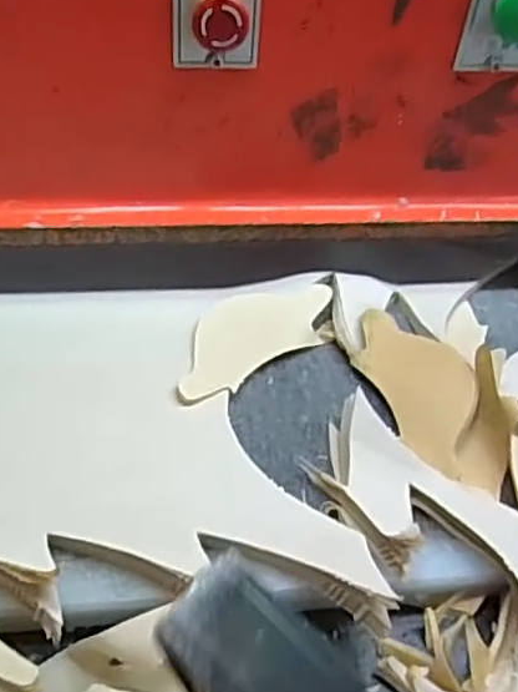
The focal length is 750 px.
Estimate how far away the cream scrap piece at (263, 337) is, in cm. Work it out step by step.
Opposite edges: (177, 386), (331, 299)
Physical size ≈ 14.9 cm
Apparent size = √((331 - 177)² + (386 - 299)²) = 177 px
Depth = focal length · physical size / apparent size = 750 · 14.9 / 177 = 63.1 cm
